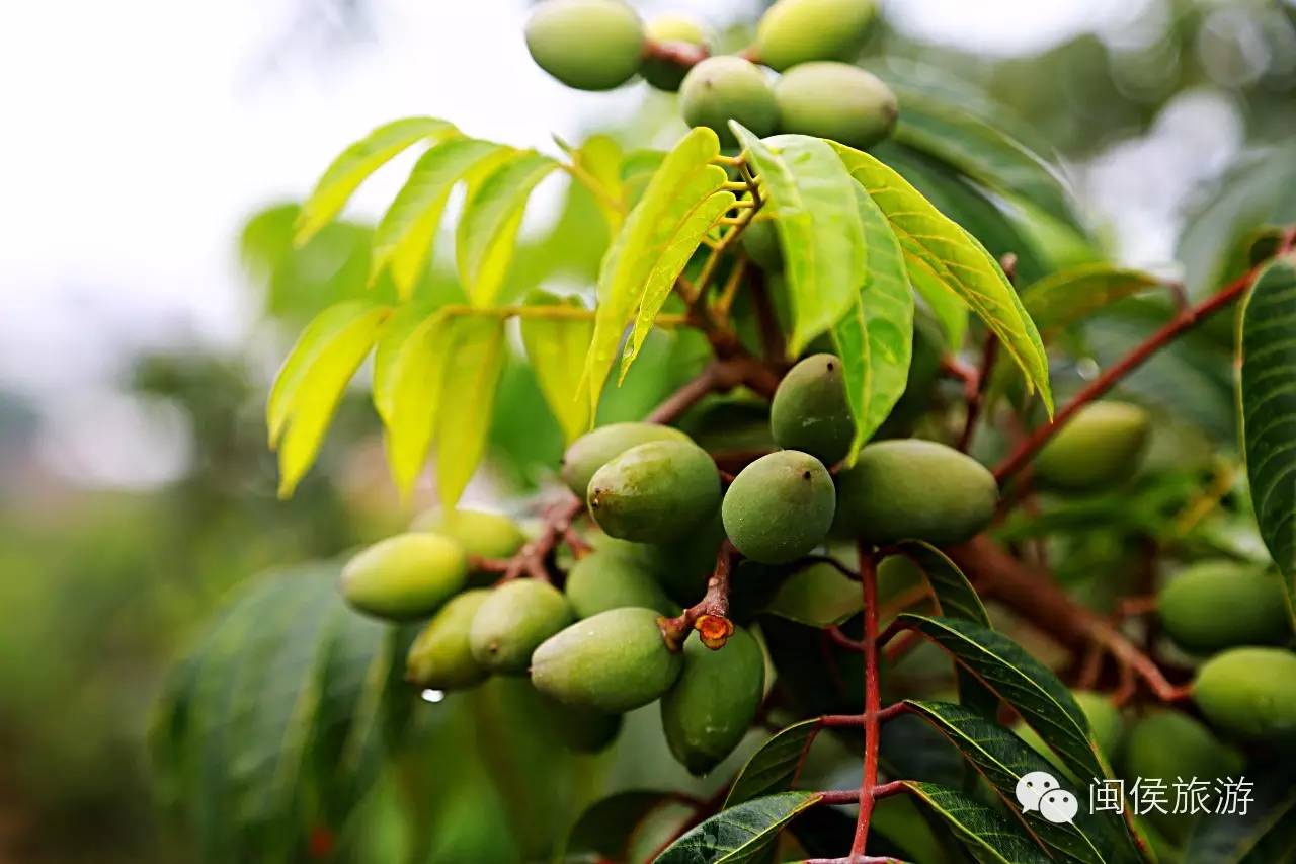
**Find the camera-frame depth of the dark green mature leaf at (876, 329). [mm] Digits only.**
279

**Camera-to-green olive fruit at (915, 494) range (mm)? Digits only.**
362

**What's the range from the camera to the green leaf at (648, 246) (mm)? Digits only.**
302

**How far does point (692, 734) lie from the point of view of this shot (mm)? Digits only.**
353

